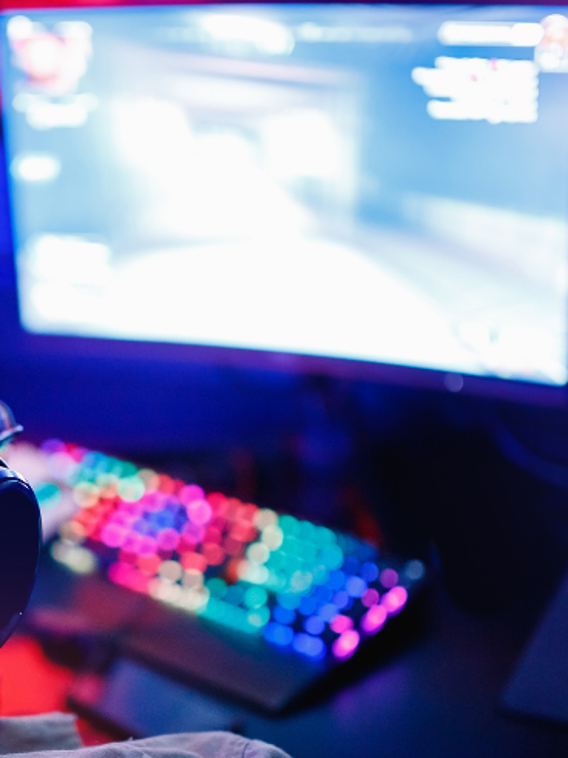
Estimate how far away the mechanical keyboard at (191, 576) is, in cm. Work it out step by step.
Endpoints: (5, 449), (421, 590)
Actual size ≈ 37.2 cm
Size in the image = √((421 - 5)² + (590 - 449)²) = 439 px
Focal length ≈ 1070 px
Distance = focal length × actual size / size in the image = 1070 × 37.2 / 439 = 90.7 cm
